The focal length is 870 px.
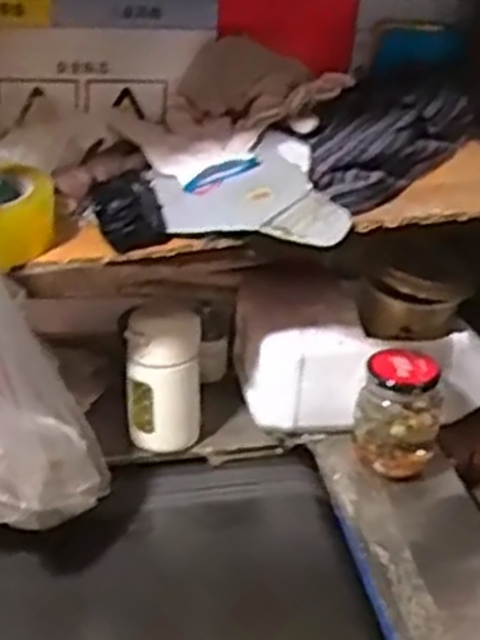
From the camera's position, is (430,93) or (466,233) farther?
(466,233)

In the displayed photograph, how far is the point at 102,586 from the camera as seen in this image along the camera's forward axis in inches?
31.74

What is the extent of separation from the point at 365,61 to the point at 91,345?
46.8cm

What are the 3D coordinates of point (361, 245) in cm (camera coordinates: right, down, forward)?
(14.1, -8.7, 104.3)

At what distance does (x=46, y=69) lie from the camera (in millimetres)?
938

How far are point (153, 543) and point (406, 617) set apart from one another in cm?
24.6

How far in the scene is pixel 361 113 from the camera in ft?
2.954

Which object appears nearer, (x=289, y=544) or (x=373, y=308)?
(x=289, y=544)

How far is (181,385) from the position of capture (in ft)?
2.968

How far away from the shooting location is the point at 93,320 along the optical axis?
107.1cm

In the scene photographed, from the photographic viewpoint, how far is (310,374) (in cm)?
92.3

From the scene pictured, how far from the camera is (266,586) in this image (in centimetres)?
79.8

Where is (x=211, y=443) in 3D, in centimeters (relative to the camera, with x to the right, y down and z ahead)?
(-3.3, 13.6, 95.1)

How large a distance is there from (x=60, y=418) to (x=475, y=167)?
1.591 ft

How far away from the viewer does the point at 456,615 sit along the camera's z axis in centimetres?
74.7

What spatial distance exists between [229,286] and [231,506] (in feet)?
0.932

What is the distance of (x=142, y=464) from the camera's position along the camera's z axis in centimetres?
92.1

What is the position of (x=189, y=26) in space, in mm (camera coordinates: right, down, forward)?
(-57, -321, 953)

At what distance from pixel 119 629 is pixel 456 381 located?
1.461ft

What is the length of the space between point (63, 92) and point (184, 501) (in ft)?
1.527
